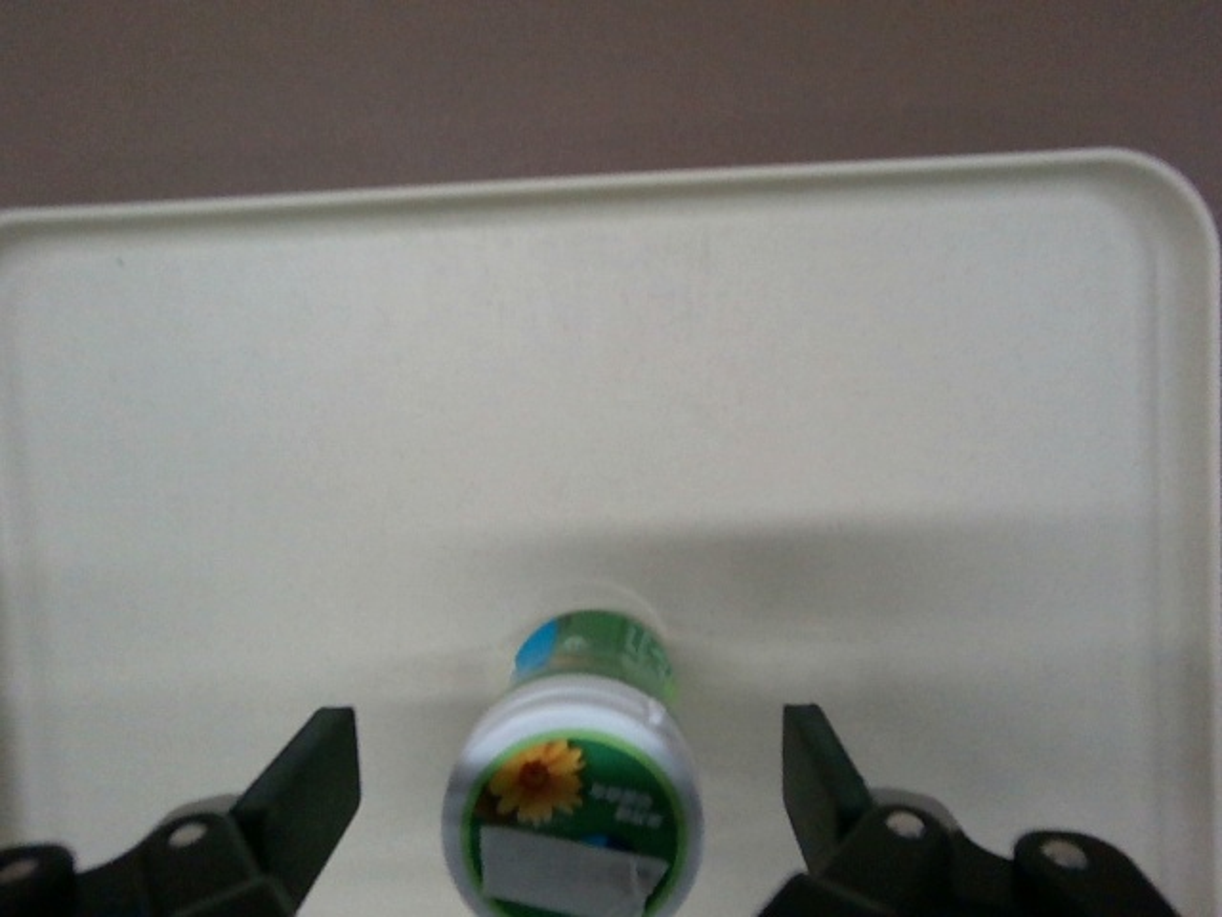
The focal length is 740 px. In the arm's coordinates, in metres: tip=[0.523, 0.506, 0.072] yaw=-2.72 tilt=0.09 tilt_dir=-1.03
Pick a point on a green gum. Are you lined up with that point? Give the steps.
Green gum: pixel (573, 774)
Where the gripper would land: (573, 712)
Error right in the picture ≈ 0.000 m
Error up in the picture ≈ -0.011 m
Picture right, in the arm's axes = (cos(yaw), sin(yaw)) = (cos(-2.72), sin(-2.72)) = (-0.912, -0.409)
Picture up, in the arm's axes = (-sin(yaw), cos(yaw)) = (0.409, -0.912)
Move = error right × picture right + error up × picture up = 0.000 × (-0.912, -0.409) + (-0.011) × (0.409, -0.912) = (-0.004, 0.010) m
Goal = tip + move = (0.523, 0.506) + (-0.004, 0.010) = (0.519, 0.516) m
Length of the move = √((-0.004)² + 0.010²) = 0.011 m
Lined up (within 0.02 m)? 0.011 < 0.02, so yes
